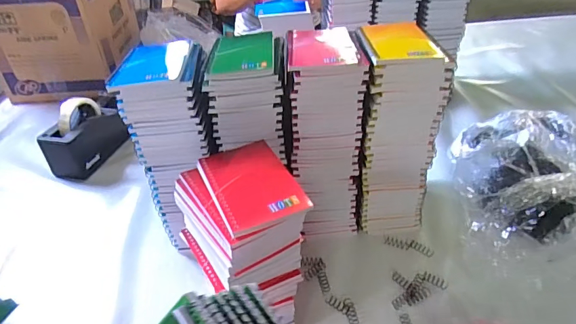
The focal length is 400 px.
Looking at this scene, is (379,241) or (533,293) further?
(379,241)

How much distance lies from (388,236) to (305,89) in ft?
0.881

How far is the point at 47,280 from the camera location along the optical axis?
0.604 m

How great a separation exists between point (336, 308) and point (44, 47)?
2.959ft

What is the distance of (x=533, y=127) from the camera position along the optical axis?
655mm

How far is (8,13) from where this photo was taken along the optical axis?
90.3 cm

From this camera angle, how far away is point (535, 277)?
0.498 metres

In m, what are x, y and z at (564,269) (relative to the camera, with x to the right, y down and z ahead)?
(0.359, 0.140, 0.525)

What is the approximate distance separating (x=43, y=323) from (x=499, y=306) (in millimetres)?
593

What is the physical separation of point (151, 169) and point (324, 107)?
0.792 feet

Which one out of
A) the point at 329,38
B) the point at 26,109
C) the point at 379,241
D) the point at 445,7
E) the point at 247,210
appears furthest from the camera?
the point at 26,109

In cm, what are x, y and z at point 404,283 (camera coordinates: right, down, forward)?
(15.5, 16.2, 53.9)

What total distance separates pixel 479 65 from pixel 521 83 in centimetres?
20.3

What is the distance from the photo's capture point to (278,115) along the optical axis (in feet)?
1.658

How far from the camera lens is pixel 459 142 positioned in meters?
0.687

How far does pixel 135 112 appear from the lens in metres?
0.484

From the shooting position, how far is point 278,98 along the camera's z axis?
1.617 feet

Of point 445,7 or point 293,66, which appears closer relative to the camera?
point 293,66

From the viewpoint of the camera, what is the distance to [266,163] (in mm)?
440

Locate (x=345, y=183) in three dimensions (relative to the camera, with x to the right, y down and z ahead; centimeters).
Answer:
(7.9, 3.0, 55.8)

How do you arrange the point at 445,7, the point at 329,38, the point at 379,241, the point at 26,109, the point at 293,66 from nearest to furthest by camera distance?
the point at 293,66
the point at 329,38
the point at 379,241
the point at 445,7
the point at 26,109

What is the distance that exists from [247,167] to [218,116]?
0.100 metres

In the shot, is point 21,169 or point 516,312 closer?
point 516,312
